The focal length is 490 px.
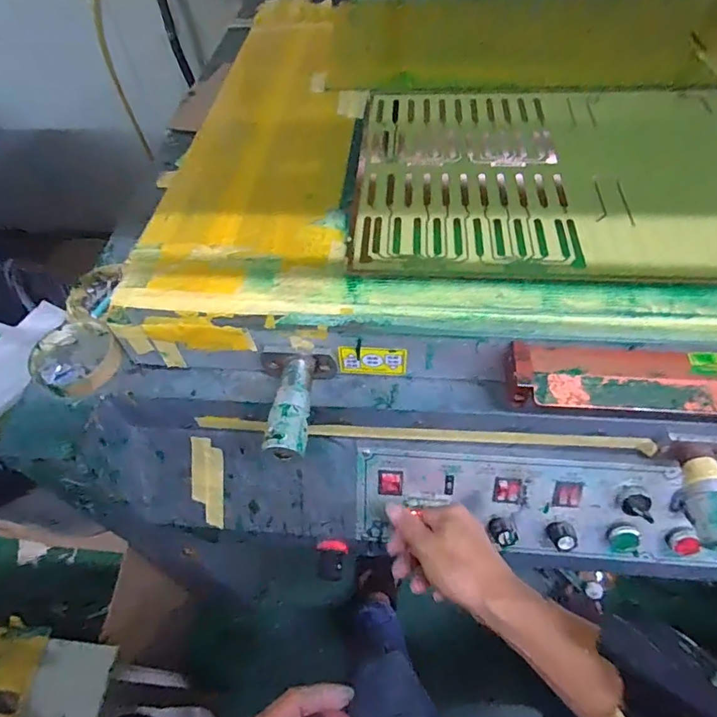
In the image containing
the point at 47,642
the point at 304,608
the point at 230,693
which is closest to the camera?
the point at 47,642

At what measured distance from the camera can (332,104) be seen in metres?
0.620

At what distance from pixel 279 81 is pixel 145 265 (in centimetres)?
36.4

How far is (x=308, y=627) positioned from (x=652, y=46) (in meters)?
1.328

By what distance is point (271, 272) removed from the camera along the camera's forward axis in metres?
0.443

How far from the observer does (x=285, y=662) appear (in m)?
1.010

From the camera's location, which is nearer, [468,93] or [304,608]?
[468,93]

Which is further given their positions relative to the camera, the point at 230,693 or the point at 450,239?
the point at 230,693

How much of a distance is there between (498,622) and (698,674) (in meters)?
0.130

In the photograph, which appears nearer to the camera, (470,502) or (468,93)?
(470,502)

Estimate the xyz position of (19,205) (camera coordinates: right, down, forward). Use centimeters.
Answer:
(-115.7, -52.4, 164.3)

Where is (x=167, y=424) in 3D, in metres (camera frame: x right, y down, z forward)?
(-0.196, 0.068, 0.495)

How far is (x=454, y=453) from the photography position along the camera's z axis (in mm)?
489

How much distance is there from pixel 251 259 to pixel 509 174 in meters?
0.283

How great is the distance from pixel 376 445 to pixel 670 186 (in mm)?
383

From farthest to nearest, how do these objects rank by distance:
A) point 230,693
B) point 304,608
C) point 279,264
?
point 304,608
point 230,693
point 279,264

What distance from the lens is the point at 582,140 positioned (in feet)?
1.775

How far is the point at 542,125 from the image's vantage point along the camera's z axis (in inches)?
22.43

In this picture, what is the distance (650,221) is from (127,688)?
1001mm

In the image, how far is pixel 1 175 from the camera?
5.177 ft

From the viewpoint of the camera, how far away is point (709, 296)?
0.407 metres

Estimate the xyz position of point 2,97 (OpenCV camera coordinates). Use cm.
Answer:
(-107.2, -78.7, 145.2)

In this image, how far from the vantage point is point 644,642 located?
0.277 m
